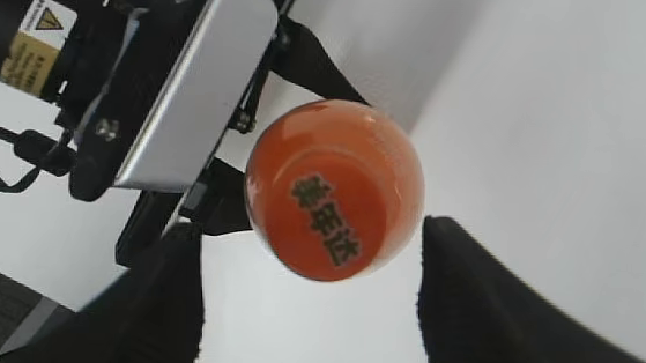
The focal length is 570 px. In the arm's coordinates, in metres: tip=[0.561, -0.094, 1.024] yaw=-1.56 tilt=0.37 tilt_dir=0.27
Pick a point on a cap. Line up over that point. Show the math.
Cap: pixel (335, 190)
Going straight down, the gripper lands at: (313, 261)
Offset right in the picture ≈ 0.004 m
Offset up in the picture ≈ 0.016 m
Picture right, in the arm's axes = (cos(yaw), sin(yaw)) = (cos(-1.56), sin(-1.56)) = (0.011, -1.000)
Picture up, in the arm's axes = (-sin(yaw), cos(yaw)) = (1.000, 0.011)
Move = offset right * picture right + offset up * picture up = 0.004 * (0.011, -1.000) + 0.016 * (1.000, 0.011) = (0.016, -0.004) m
Goal = tip + move = (0.561, -0.094) + (0.016, -0.004) = (0.577, -0.098) m
Distance to move = sqrt(0.016^2 + (-0.004)^2) = 0.016 m
Lined up before moving (within 0.02 m)? 0.016 < 0.02, so yes
